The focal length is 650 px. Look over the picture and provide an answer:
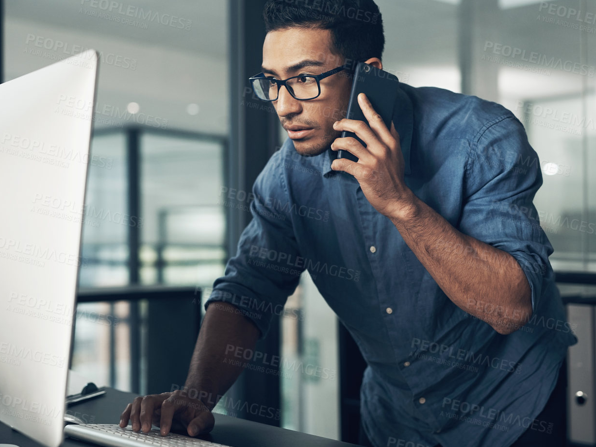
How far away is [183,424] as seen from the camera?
3.62 feet

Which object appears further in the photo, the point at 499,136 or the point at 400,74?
the point at 400,74

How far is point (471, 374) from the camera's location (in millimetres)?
1427

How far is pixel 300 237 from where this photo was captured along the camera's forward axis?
5.12 feet

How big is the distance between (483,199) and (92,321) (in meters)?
3.80

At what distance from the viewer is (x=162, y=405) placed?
1.09 meters

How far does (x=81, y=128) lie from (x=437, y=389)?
1028 millimetres

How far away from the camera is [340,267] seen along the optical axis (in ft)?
4.96

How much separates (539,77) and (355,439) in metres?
1.60

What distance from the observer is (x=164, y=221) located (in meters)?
5.92

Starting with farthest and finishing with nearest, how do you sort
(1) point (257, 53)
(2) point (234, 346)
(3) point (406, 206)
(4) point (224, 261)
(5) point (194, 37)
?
1. (5) point (194, 37)
2. (4) point (224, 261)
3. (1) point (257, 53)
4. (2) point (234, 346)
5. (3) point (406, 206)

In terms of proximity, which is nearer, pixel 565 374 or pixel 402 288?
pixel 402 288

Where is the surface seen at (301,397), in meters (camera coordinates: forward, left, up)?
(3.01, -0.01, -0.81)

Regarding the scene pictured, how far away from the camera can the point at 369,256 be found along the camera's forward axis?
57.8 inches

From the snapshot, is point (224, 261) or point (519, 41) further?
point (224, 261)

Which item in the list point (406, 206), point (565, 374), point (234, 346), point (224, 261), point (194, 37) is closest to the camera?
point (406, 206)

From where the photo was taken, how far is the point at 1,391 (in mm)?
835

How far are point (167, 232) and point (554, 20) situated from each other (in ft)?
13.4

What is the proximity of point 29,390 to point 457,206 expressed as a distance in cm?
90

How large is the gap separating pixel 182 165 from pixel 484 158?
5.07 m

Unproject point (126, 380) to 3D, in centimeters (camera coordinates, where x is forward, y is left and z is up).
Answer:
(524, 139, -127)

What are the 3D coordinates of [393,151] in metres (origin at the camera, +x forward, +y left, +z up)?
(1.15, -0.17, 0.13)

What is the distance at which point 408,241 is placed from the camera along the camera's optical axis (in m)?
1.16
